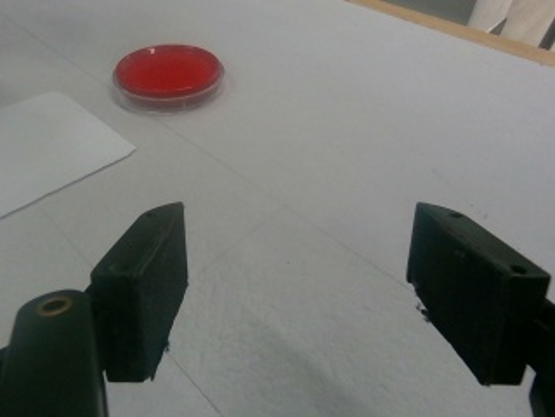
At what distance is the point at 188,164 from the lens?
0.725 feet

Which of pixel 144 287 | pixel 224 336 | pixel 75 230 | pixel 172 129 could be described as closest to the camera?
pixel 144 287

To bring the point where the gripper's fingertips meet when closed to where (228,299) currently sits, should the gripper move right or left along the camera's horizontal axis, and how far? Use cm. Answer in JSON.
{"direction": "left", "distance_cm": 2.6}

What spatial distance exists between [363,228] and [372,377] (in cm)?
7.5

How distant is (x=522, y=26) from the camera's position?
2.078 meters

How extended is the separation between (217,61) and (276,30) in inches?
4.53

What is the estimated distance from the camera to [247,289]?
16.6 cm

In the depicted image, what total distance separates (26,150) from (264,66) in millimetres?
186

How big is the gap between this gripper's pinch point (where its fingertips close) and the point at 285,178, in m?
0.108

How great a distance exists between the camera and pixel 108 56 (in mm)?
311

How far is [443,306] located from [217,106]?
8.57 inches

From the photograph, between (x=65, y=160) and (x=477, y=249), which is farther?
(x=65, y=160)

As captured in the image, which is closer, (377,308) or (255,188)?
(377,308)

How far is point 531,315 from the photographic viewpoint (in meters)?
0.069

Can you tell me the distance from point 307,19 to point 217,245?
0.301 meters

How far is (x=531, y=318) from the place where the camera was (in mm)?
69

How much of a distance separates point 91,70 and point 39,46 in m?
0.071

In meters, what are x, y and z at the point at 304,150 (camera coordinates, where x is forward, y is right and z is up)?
(0.237, 0.017, 0.036)

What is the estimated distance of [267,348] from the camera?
14.8 cm

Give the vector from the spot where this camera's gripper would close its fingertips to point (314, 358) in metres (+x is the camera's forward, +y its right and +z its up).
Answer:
(0.034, 0.009, -0.052)

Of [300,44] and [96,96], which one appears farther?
[300,44]

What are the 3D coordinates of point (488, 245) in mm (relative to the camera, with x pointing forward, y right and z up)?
(77, 42, -8)

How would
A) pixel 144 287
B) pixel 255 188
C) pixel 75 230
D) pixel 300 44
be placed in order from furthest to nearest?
pixel 300 44 > pixel 255 188 > pixel 75 230 > pixel 144 287

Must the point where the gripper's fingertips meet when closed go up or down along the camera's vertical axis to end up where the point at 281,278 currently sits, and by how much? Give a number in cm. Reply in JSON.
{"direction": "down", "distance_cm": 2.5}

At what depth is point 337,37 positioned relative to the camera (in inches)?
14.19

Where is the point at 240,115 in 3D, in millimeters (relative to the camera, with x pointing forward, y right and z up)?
(260, -26, 64)

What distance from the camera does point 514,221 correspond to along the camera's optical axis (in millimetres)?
205
